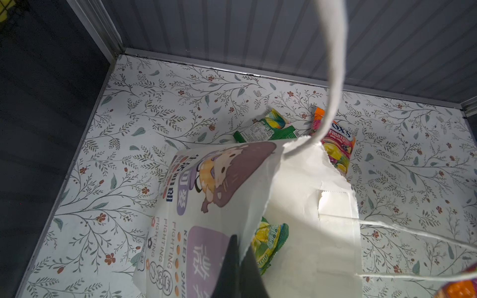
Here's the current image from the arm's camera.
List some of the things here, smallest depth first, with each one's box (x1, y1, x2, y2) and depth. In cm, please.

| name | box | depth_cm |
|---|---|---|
| orange snack packet | [310, 108, 356, 177] | 41.7 |
| green snack packet | [233, 109, 298, 143] | 41.9 |

